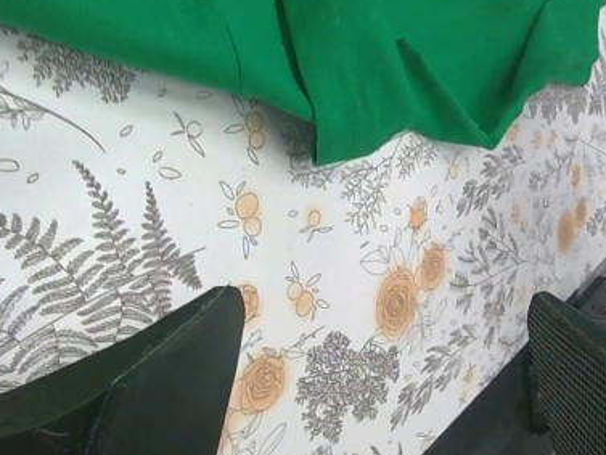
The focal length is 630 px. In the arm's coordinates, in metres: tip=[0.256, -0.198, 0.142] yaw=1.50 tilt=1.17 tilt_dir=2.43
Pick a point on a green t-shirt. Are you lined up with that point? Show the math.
Green t-shirt: at (325, 24)
Going straight down, the gripper lands at: (97, 268)
Offset right in the image ≈ 0.078 m
Offset up in the image ≈ 0.096 m
Image right, in the arm's axes = (cos(yaw), sin(yaw)) = (cos(1.50), sin(1.50)) = (0.071, 0.997)
Image up, in the arm's axes = (-sin(yaw), cos(yaw)) = (-0.997, 0.071)
Move = offset right * image right + offset up * image up = 0.078 * (0.071, 0.997) + 0.096 * (-0.997, 0.071) = (-0.090, 0.085) m
Goal = tip + move = (0.256, -0.198) + (-0.090, 0.085) = (0.166, -0.113) m
Distance to move = sqrt((-0.090)^2 + 0.085^2) = 0.124 m
Lined up (within 0.02 m)? 0.124 >= 0.02, so no
